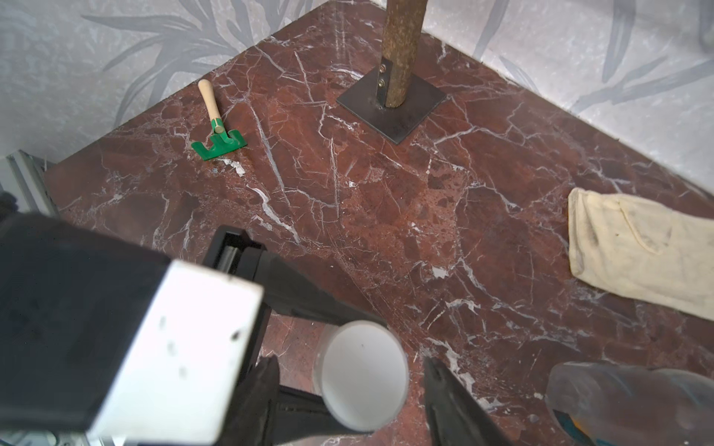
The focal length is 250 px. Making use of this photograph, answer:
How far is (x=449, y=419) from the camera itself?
72 mm

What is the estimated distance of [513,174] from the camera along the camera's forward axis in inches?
15.27

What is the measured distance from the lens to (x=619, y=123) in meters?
0.420

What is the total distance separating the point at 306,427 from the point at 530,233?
1.210 feet

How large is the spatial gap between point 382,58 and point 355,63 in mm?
139

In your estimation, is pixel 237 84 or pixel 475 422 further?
pixel 237 84

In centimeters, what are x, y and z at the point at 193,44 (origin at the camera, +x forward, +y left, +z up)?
(50.9, 31.4, 34.2)

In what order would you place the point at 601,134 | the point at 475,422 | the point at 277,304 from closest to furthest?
the point at 475,422 < the point at 277,304 < the point at 601,134

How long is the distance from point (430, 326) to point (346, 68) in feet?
1.484

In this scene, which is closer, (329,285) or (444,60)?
(329,285)

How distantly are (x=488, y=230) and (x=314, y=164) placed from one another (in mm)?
275

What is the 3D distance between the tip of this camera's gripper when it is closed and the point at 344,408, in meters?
0.020

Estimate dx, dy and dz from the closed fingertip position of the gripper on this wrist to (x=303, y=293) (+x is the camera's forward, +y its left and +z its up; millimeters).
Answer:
(36, 24, 17)

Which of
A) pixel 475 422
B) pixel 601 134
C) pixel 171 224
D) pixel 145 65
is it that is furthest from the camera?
pixel 145 65

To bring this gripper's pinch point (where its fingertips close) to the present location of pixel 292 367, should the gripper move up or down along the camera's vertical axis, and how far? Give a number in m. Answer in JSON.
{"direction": "down", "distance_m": 0.104}

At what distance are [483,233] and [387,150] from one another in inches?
7.34

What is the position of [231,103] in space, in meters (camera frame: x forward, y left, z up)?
(0.461, 0.216, 0.208)

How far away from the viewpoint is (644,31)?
347 mm

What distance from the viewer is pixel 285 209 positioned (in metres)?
0.374

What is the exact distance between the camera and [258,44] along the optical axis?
52.5 cm

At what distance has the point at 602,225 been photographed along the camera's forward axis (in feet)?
1.131

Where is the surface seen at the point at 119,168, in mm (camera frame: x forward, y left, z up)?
(411, 376, 87)

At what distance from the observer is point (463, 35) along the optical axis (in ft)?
1.677

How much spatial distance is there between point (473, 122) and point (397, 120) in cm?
13.1

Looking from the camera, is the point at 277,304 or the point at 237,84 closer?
the point at 277,304

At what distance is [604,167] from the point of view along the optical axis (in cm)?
38.9

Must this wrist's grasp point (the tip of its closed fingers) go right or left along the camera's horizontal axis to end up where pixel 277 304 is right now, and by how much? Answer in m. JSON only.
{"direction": "left", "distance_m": 0.038}
